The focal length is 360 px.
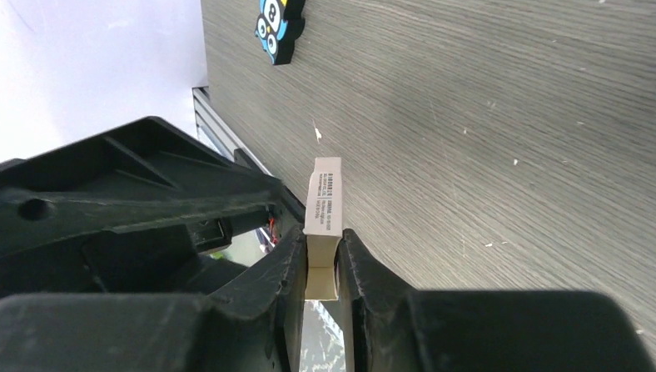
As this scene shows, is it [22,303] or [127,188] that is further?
[127,188]

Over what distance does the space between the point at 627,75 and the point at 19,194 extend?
230mm

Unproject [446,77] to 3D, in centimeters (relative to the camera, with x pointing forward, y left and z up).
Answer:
(21.3, -7.0, 6.4)

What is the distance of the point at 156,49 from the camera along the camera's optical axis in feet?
1.961

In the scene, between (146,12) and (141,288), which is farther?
(146,12)

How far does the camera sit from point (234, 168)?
150 mm

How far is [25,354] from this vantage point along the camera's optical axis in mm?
30

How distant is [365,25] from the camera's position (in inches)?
10.12

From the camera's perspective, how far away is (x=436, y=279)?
0.870ft

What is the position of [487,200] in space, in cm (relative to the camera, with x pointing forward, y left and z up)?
(21.1, -9.4, -0.9)

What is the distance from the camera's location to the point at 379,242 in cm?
31.4

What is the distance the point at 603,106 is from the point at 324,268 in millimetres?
136

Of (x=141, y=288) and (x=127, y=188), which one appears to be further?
(x=141, y=288)

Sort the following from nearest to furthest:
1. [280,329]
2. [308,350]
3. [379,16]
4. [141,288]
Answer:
[280,329], [141,288], [379,16], [308,350]

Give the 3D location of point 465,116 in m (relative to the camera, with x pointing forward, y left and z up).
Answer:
(0.209, -0.080, 0.040)

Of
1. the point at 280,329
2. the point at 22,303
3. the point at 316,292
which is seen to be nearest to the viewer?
the point at 22,303

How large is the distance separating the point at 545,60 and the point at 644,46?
3.6 centimetres

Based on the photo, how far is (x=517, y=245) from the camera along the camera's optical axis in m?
0.203

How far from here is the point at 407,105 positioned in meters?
0.245

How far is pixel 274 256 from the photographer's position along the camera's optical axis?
0.105 m

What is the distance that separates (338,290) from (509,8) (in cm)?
15.5

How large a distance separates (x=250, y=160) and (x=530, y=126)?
39.7 centimetres

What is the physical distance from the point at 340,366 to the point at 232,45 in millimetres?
429
